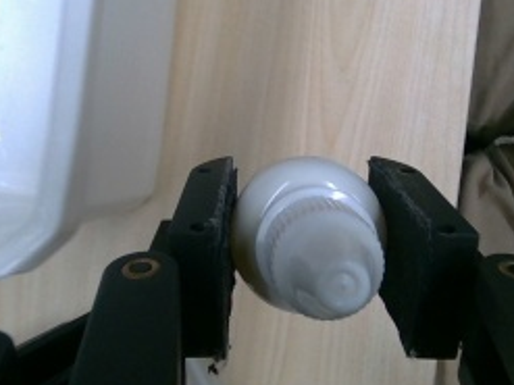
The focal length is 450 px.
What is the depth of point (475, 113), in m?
0.367
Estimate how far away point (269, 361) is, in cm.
23.6
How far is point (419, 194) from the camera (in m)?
0.088
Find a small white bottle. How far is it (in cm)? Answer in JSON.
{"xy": [309, 221], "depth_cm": 8.1}
